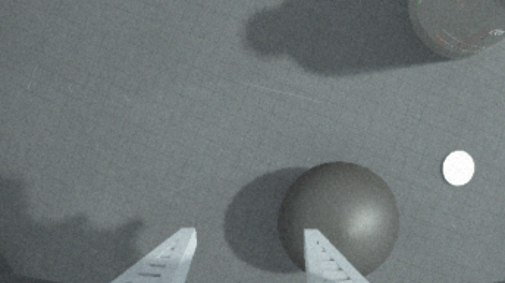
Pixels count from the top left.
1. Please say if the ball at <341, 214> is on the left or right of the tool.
Right.
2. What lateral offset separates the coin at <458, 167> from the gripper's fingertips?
125 millimetres right.
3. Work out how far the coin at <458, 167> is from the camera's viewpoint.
245 millimetres.
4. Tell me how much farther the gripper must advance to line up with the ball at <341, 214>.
58 millimetres.
